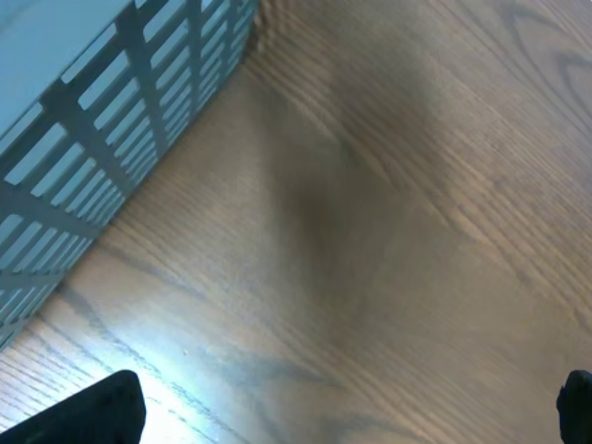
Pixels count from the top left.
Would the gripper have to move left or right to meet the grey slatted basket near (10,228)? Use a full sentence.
Horizontally, the grey slatted basket near (10,228) is offset from the gripper to the left.
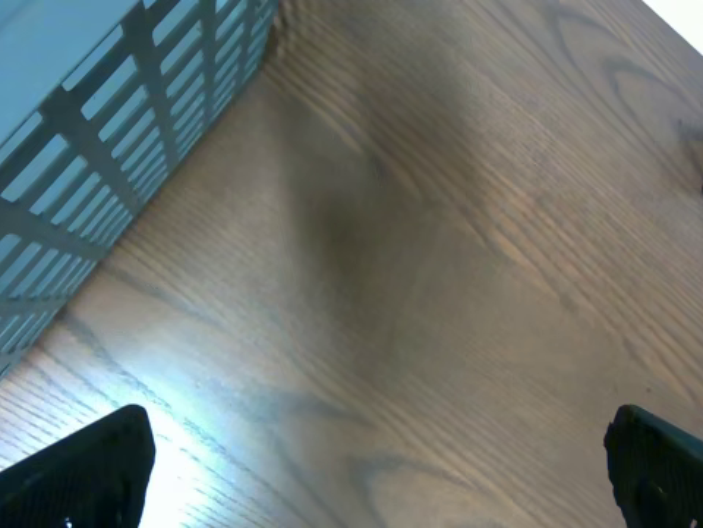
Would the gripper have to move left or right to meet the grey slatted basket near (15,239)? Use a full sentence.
Horizontally, the grey slatted basket near (15,239) is offset from the gripper to the left.
